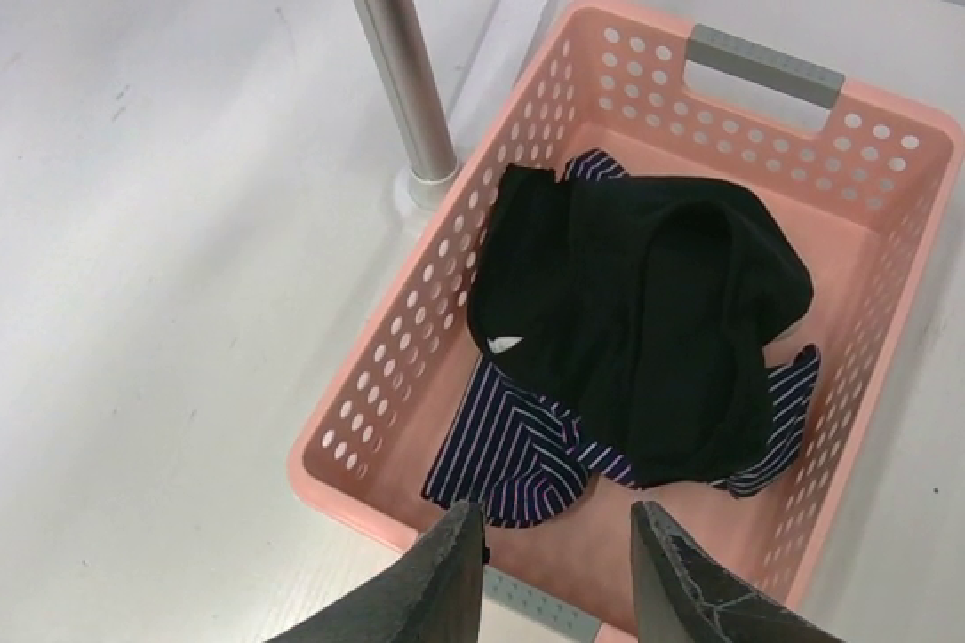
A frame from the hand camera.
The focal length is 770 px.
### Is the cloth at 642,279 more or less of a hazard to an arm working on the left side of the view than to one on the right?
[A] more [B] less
B

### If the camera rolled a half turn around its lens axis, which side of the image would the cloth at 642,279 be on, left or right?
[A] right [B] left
B

